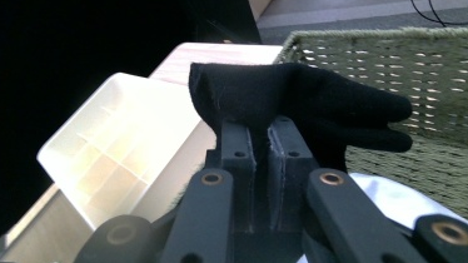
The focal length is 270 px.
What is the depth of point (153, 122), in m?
0.445
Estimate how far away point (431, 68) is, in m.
0.207
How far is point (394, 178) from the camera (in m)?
0.245
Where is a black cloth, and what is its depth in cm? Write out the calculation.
Pixel: (298, 100)
Opposite edges: (194, 105), (389, 122)
Apparent span = sqrt((389 - 194)^2 + (122 - 105)^2) = 196 px
True span ≈ 8.3 cm
Distance from the camera = focal length * true span / apparent span = 270 * 8.3 / 196 = 11.4 cm
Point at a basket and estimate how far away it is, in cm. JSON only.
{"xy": [436, 63], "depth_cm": 20.2}
